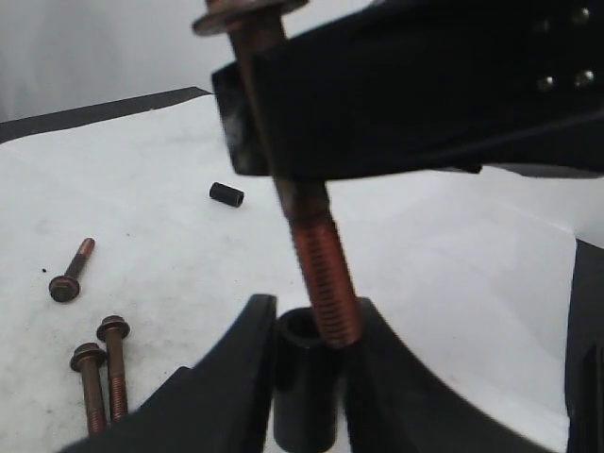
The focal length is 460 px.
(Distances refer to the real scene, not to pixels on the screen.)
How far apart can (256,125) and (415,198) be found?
54.3 cm

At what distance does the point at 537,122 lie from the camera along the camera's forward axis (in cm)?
8.1

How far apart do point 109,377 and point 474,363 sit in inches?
10.09

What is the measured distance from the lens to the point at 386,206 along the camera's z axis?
561mm

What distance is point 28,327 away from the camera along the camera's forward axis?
30.7 centimetres

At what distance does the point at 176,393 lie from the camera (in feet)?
0.24

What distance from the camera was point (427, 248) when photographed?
492 mm

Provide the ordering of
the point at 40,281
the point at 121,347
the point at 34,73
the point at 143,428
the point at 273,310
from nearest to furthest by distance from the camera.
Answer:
1. the point at 143,428
2. the point at 273,310
3. the point at 121,347
4. the point at 40,281
5. the point at 34,73

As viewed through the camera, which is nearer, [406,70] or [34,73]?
[406,70]

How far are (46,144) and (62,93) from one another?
1.745 feet

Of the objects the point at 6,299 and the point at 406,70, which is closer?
the point at 406,70

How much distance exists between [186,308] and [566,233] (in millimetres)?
488

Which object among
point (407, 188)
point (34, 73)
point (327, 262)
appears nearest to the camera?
point (327, 262)

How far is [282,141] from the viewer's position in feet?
0.23

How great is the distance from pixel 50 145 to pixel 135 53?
1.244ft

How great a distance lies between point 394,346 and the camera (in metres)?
0.09

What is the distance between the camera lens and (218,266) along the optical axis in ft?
1.31

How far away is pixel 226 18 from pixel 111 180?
1.509 feet

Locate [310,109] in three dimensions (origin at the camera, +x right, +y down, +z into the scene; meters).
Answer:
(0.001, -0.014, 0.068)

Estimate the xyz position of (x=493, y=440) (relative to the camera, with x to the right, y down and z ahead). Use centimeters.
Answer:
(2.5, 3.1, 6.2)

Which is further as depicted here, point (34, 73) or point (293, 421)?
point (34, 73)

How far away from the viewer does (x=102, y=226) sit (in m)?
0.42

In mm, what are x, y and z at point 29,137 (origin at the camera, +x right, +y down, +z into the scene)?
(-313, -79, 539)
